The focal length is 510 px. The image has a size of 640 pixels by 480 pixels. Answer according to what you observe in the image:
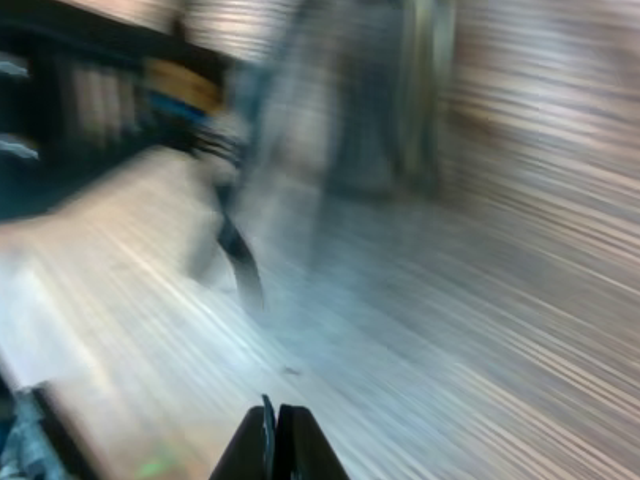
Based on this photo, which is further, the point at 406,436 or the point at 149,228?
the point at 149,228

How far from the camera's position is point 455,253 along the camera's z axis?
0.176m

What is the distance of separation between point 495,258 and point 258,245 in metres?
0.113

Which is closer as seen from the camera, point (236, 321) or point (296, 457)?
point (296, 457)

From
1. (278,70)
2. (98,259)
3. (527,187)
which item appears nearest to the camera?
(527,187)

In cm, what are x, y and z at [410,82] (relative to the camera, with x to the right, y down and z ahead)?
(3.1, -5.4, 18.0)

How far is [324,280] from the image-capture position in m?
0.217

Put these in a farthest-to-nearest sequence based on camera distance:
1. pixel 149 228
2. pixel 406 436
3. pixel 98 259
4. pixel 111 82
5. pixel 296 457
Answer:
1. pixel 98 259
2. pixel 149 228
3. pixel 406 436
4. pixel 111 82
5. pixel 296 457

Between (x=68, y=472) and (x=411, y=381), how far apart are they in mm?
340

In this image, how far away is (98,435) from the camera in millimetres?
398

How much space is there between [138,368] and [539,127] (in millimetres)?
288

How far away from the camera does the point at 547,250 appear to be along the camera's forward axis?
0.156 m

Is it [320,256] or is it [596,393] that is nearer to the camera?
[596,393]

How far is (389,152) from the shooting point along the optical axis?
0.618 ft

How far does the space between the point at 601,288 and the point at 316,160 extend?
0.112m

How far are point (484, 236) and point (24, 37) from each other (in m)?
0.143

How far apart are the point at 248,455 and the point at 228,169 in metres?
0.194

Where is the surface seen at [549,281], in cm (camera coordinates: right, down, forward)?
(6.8, 1.2, 15.7)

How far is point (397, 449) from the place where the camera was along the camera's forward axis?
0.661 ft

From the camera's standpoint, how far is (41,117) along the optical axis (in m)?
0.125

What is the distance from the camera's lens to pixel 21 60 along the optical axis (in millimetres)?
122

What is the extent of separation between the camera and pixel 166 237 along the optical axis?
0.970ft

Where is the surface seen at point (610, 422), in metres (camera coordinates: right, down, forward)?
(0.082, 0.052, 0.150)
